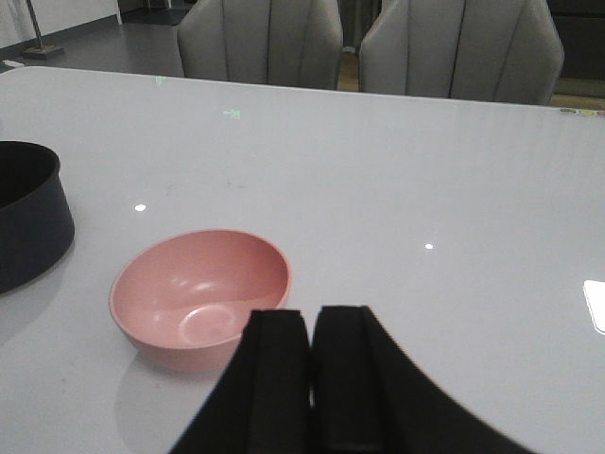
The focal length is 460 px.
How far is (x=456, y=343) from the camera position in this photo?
0.378m

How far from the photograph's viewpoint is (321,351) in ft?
0.323

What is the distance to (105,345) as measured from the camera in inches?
14.89

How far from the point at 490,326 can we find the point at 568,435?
0.099 m

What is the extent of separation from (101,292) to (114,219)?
12.3cm

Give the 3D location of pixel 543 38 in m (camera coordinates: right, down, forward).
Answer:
(0.558, -0.407, 1.076)

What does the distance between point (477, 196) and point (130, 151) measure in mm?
483

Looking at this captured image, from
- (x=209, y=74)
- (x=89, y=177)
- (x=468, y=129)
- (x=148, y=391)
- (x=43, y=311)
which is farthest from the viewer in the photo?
(x=209, y=74)

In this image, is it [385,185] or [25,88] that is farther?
[25,88]

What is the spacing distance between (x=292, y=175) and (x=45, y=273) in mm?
308

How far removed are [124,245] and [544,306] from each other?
1.344 feet

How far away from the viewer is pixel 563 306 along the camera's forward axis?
0.412 metres

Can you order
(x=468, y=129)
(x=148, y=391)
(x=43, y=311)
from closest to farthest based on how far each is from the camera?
(x=148, y=391)
(x=43, y=311)
(x=468, y=129)

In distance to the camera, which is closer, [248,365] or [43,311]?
[248,365]

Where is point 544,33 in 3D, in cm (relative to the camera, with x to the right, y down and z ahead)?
(56.0, -41.8, 107.6)

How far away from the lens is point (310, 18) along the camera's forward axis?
1272 millimetres

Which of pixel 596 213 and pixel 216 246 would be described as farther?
pixel 596 213

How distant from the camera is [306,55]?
1303 millimetres

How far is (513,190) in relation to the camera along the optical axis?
581mm

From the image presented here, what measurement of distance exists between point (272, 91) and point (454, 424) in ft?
2.876

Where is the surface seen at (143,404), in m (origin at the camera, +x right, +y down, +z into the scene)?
(-0.111, 0.134, 0.334)

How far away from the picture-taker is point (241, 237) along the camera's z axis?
0.411 metres

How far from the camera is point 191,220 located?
52.9 centimetres
